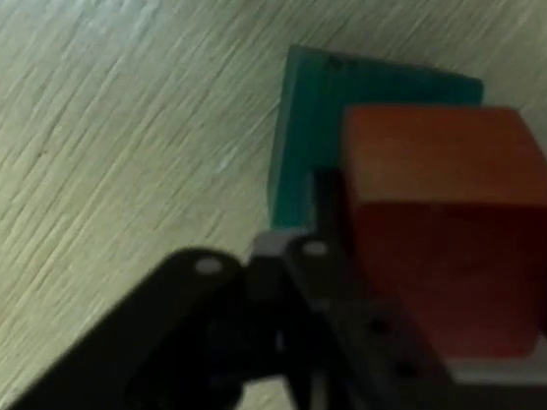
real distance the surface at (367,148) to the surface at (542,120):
4.5in
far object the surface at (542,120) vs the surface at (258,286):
the surface at (542,120)
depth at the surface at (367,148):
5.9in
